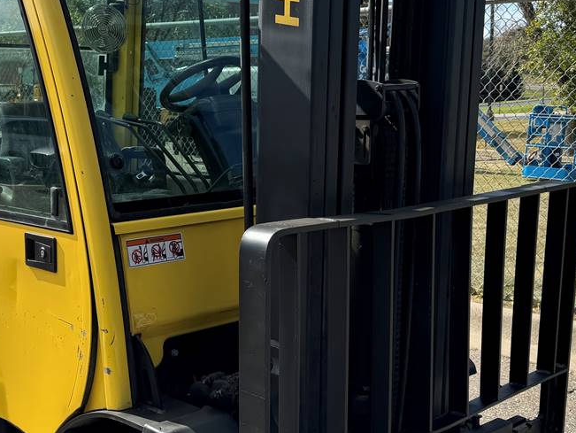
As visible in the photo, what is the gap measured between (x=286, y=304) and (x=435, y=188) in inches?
27.9

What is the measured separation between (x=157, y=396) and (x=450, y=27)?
1.28m

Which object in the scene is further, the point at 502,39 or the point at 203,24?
the point at 502,39

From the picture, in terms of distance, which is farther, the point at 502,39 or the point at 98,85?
the point at 502,39

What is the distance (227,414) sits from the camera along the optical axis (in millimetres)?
2393

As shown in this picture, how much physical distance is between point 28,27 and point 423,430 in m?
1.56

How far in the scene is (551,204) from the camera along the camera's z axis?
2.82m

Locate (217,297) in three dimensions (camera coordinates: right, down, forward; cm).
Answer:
(-21, 25, 263)

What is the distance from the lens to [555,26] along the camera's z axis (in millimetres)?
13380

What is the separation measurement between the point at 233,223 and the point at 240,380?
85 cm

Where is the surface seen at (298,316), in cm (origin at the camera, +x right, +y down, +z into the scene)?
(2, 23, 206)

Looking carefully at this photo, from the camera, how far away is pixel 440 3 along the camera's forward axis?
241 cm

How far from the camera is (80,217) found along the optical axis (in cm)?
237

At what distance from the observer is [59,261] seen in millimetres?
2463

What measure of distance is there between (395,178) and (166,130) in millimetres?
731

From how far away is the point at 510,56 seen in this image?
12310mm

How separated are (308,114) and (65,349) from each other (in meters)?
1.00

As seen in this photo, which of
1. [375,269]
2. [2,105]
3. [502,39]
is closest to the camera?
[375,269]

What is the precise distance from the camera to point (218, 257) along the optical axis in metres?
2.63

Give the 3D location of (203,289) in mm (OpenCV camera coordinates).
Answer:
(-250, 218, 2590)

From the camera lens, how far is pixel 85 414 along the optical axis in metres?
2.44

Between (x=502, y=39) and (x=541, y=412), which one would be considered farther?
(x=502, y=39)

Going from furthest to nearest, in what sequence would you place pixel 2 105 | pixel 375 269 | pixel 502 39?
pixel 502 39, pixel 2 105, pixel 375 269
